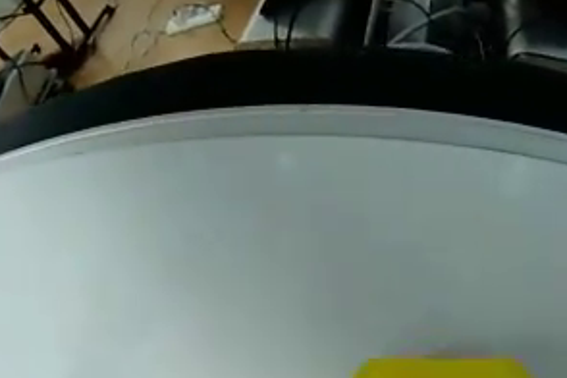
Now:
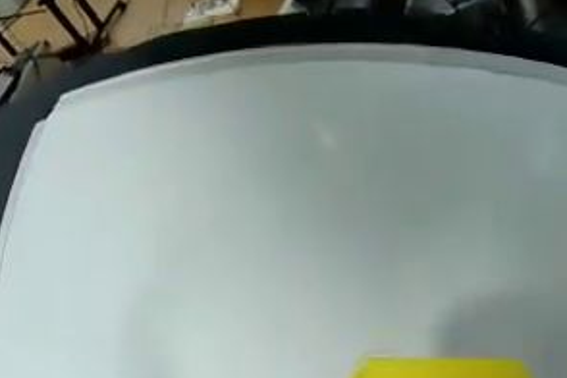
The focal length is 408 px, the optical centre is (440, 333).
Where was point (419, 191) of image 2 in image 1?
[227, 341]
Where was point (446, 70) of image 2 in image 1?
[286, 145]
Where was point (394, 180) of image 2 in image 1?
[201, 323]
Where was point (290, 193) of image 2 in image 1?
[107, 335]
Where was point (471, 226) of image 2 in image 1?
out of view
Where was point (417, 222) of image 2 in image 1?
out of view
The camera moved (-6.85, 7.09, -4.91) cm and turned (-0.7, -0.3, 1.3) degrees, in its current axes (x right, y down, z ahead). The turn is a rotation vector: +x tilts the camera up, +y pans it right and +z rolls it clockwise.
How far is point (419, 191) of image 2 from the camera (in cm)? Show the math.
In image 1: (227, 341)
Lens distortion: too large to triangulate
Depth by eye ~ 18.7 cm
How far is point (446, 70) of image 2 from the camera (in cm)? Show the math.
In image 1: (286, 145)
Lens distortion: too large to triangulate
Depth by eye ~ 19.6 cm
